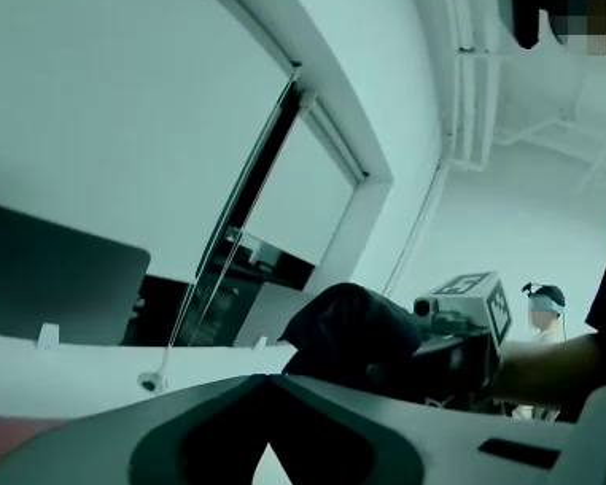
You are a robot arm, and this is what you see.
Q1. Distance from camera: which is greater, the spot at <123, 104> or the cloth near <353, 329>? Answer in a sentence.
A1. I think the spot at <123, 104>.

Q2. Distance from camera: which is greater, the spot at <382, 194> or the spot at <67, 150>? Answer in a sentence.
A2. I think the spot at <382, 194>.

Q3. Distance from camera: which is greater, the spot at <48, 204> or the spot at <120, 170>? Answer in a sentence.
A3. I think the spot at <120, 170>.

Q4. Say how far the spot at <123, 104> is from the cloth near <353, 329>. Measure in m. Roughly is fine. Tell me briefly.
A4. Somewhere around 0.64 m.

